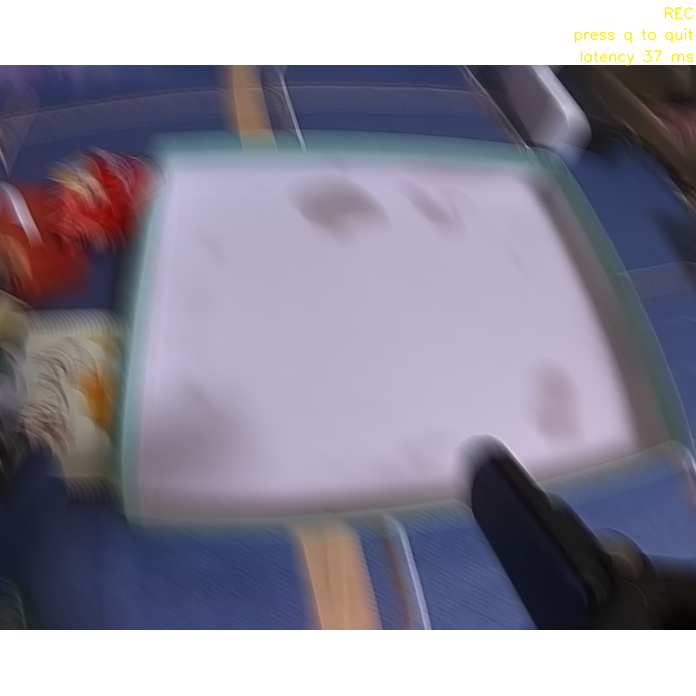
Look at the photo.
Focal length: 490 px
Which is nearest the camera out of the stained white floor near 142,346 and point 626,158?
Pretty sure it's the stained white floor near 142,346.
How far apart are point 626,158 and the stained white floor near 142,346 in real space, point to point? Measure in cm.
That's roughly 47.7 cm.
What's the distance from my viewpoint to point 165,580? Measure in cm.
The depth is 18.6 cm.
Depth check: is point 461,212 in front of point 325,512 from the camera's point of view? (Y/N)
N
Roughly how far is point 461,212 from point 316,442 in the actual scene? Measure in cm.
Straight line: 19.2 cm.
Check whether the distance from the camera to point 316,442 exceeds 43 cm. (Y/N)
N
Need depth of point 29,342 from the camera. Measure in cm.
Roughly 21.4 cm.
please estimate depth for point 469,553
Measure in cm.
21.6 cm.
